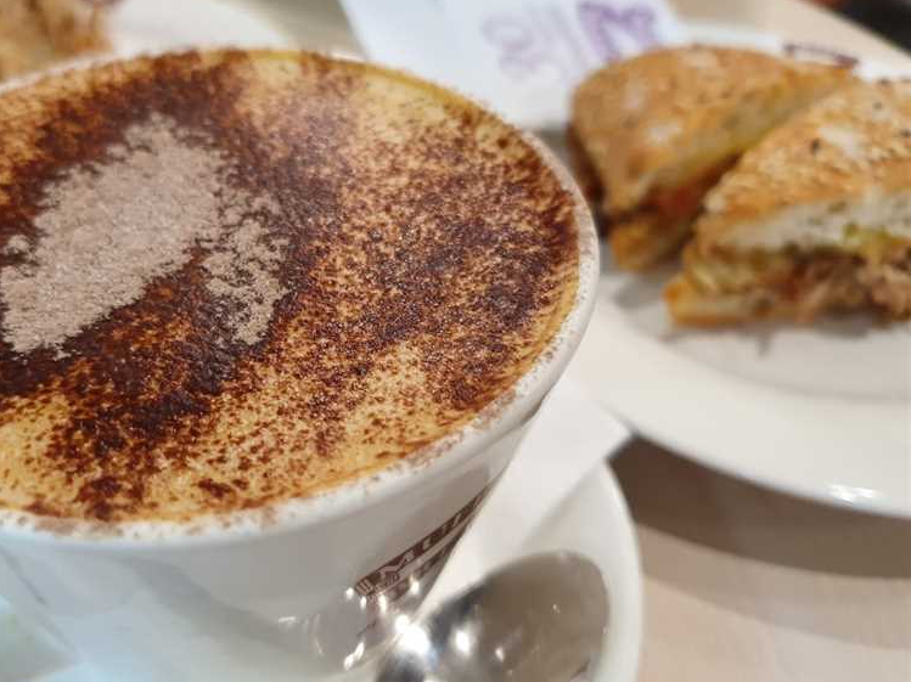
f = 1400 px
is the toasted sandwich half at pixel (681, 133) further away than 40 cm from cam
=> Yes.
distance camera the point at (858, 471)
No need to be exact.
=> 40 cm.
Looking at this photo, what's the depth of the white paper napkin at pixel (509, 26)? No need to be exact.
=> 57 cm.
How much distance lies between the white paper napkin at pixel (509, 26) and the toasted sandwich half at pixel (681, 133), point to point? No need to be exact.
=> 10 cm.
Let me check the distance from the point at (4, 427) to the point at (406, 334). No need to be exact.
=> 9 cm.
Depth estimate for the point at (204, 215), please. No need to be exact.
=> 34 cm.
